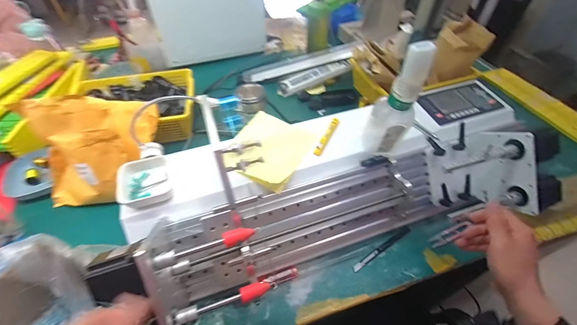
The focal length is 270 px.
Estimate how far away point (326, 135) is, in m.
0.53
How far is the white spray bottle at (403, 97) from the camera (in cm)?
44.9
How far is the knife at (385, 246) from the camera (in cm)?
54.0
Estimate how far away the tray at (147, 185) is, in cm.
45.3
